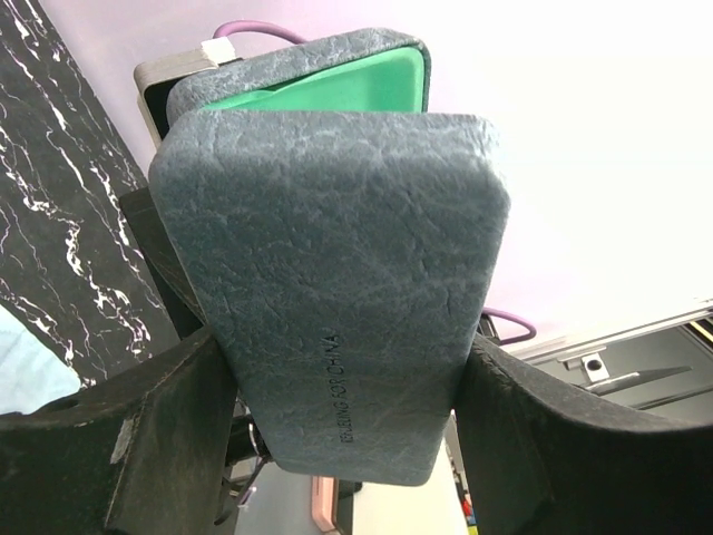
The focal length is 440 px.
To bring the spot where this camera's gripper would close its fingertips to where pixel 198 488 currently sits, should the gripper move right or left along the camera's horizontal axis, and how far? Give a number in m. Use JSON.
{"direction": "left", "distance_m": 0.031}

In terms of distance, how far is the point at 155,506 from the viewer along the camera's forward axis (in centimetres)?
7.7

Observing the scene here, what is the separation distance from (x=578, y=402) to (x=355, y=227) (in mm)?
50

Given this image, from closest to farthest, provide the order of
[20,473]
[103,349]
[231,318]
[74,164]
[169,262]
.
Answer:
[20,473] < [231,318] < [169,262] < [103,349] < [74,164]

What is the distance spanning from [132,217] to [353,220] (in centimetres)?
16.6

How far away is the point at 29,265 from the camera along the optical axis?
16.60 inches

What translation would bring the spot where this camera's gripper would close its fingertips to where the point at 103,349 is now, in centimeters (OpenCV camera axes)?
(-26.9, 6.8, 33.0)

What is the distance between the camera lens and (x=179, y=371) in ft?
0.308

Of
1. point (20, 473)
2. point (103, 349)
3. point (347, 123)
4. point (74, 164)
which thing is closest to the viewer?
point (20, 473)

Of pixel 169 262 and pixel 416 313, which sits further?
pixel 169 262

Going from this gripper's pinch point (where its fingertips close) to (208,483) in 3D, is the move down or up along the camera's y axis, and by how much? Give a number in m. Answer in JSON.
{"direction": "down", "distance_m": 0.031}

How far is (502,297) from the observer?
0.875 m

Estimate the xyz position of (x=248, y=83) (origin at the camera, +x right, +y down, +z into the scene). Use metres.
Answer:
(-0.024, -0.045, 0.104)

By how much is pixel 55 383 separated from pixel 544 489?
0.459 m

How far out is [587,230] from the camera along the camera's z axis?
31.66 inches

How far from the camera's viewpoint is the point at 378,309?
0.296ft

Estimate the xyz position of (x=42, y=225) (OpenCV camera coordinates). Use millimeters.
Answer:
(-321, -47, 454)

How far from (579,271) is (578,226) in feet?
0.322

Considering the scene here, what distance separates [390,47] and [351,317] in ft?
0.233

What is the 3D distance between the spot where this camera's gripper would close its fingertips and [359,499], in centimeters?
114.6

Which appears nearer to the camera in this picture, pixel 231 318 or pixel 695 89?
pixel 231 318

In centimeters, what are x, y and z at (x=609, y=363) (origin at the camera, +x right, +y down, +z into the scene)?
(56.0, 20.0, 92.6)

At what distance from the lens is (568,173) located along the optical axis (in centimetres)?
74.9

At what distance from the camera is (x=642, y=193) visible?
0.769 meters

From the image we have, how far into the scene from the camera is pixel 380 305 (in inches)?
3.51

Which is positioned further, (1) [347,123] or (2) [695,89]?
(2) [695,89]

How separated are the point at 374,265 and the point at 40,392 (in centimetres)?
42.9
